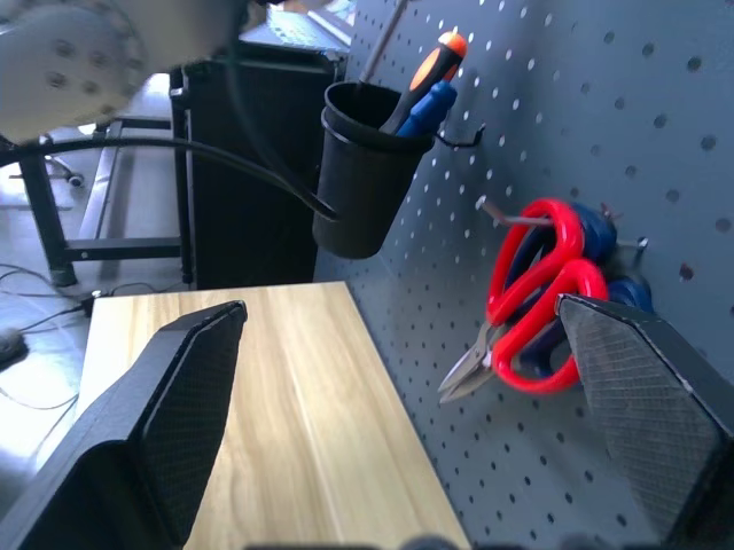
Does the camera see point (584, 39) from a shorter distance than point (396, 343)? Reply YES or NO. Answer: YES
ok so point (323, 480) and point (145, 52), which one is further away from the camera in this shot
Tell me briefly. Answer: point (323, 480)
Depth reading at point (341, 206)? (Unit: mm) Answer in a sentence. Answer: It's 353 mm away.
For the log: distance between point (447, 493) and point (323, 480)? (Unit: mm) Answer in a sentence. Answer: My estimate is 112 mm.
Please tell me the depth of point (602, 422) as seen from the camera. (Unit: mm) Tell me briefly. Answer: About 89 mm.
